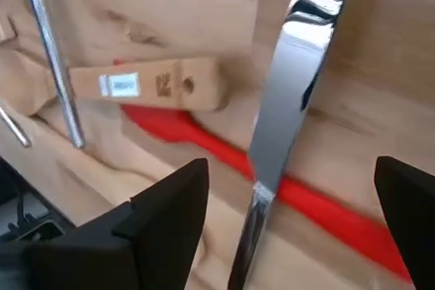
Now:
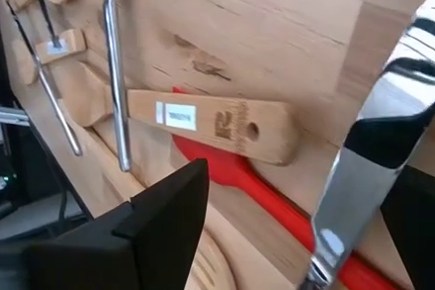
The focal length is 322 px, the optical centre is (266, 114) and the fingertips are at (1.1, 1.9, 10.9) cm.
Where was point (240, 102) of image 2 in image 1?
[175, 62]
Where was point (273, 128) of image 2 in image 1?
[205, 79]
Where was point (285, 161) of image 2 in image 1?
[218, 106]
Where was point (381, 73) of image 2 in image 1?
[283, 19]
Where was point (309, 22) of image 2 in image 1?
out of view
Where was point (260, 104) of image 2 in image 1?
[192, 61]
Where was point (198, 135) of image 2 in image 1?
[142, 99]
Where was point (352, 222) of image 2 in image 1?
[279, 151]
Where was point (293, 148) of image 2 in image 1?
[223, 94]
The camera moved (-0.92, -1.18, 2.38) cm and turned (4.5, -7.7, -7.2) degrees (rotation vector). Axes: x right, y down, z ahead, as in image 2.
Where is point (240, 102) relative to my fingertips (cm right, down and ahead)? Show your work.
Same point in image 1: (175, 62)
Lens distortion: small
With the camera's turn undone = (175, 62) rotated by (-4.5, 7.7, 7.2) degrees = (226, 81)
Shift in y = 81 − 102 = -21 px
Pixels from centre = 81 − 114 = -33 px
Depth = (focal length × move down − pixels from centre × move ahead) / shift = (322 × (-1.18) − (-33) × 2.38) / (-21) = (-379.96 − (-78.54)) / (-21) = -301.42 / (-21) = 14.4 cm
Right of the camera = (x − centre x) × depth / focal length = (240 − 266) × 14.4 / 322 = -1.2 cm
Down from the camera = (y − centre y) × depth / focal length = (102 − 114) × 14.4 / 322 = -0.5 cm
From the fingertips = (right, down, depth) − fingertips = (-1.2, -0.5, 14.4) − (1.1, 1.9, 10.9) = (-2.3, -2.4, 3.5) cm
Would the fingertips close on that exact spot? no
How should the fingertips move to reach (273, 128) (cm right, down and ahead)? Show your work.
Same point in image 1: (205, 79)
Lens distortion: small
With the camera's turn undone = (205, 79) rotated by (-4.5, 7.7, 7.2) degrees = (252, 100)
Shift in y = 100 − 128 = -28 px
Pixels from centre = 100 − 114 = -14 px
Depth = (focal length × move down − pixels from centre × move ahead) / shift = (322 × (-1.18) − (-14) × 2.38) / (-28) = (-379.96 − (-33.32)) / (-28) = -346.64 / (-28) = 12.4 cm
Right of the camera = (x − centre x) × depth / focal length = (273 − 266) × 12.4 / 322 = 0.3 cm
Down from the camera = (y − centre y) × depth / focal length = (128 − 114) × 12.4 / 322 = 0.5 cm
From the fingertips = (right, down, depth) − fingertips = (0.3, 0.5, 12.4) − (1.1, 1.9, 10.9) = (-0.8, -1.4, 1.5) cm
Would the fingertips close on that exact spot? no
